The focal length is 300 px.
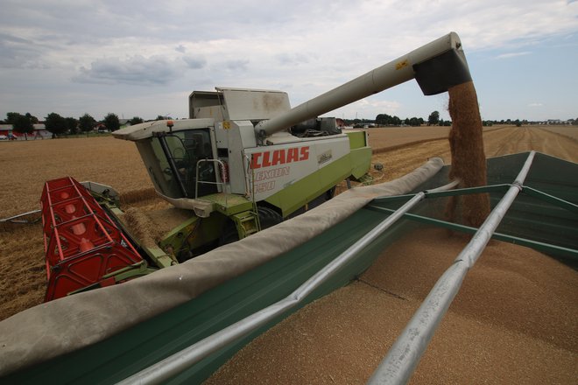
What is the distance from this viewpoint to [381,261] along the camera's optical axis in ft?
7.90

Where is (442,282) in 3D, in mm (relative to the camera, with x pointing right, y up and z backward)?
(454, -265, -882)

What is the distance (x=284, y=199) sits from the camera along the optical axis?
4129mm

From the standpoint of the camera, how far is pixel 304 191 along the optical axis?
14.4ft

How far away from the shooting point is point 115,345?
0.99 m

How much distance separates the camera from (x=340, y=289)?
81.5 inches

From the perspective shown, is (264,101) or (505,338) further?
(264,101)

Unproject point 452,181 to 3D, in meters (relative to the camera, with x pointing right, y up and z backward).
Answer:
(1.54, 0.10, -2.81)

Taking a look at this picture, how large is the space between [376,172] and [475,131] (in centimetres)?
831

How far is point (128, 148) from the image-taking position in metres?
23.8

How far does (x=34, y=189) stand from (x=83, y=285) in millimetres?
9116

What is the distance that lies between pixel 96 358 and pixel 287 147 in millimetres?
3291

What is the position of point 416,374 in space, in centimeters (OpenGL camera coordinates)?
(60, -85, -140)

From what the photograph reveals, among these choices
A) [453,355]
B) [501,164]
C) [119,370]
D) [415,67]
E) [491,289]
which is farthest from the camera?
[501,164]

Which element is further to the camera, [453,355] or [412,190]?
[412,190]

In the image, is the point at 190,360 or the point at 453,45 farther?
the point at 453,45

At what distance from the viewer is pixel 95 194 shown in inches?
176

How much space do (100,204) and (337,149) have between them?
11.9 ft

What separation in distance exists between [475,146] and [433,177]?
3.50ft

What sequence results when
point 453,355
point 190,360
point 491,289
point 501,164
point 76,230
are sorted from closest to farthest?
point 190,360, point 453,355, point 491,289, point 76,230, point 501,164

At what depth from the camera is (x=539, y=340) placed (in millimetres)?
1658

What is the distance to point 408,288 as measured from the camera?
6.86 ft

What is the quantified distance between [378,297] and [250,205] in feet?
6.30
